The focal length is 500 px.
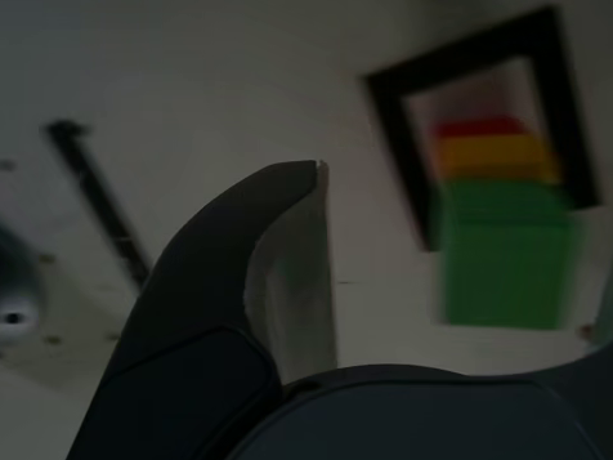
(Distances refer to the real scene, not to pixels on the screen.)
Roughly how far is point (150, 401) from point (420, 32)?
0.227 m

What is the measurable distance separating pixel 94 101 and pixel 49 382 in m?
0.234

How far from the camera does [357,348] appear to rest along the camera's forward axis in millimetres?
328

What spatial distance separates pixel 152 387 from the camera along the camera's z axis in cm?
6.8

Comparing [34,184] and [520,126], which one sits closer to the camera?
[520,126]

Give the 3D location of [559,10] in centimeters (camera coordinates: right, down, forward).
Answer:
(11.9, -10.3, 22.7)

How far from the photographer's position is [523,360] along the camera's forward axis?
0.306 m

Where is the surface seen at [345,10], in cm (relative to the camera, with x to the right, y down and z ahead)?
(2.0, -10.9, 24.6)

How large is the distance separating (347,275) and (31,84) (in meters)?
0.220

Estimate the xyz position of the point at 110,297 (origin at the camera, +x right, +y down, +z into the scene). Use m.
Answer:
(-0.136, 0.046, 0.354)

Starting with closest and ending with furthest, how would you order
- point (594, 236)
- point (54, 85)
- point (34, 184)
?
point (594, 236), point (54, 85), point (34, 184)

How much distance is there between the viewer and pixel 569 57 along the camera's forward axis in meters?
0.234

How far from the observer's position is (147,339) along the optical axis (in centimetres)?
7.4

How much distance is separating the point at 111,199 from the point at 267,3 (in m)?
0.157

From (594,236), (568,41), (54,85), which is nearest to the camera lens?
(568,41)

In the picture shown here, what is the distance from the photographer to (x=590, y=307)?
0.928 ft

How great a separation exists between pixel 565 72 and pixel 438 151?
71 millimetres

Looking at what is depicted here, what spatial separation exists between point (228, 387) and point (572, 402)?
42mm

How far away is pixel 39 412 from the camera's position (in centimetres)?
41.8

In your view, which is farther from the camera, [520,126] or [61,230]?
[61,230]

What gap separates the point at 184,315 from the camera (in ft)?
0.252

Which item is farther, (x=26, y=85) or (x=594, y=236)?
(x=26, y=85)

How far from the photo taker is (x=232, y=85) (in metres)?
0.274
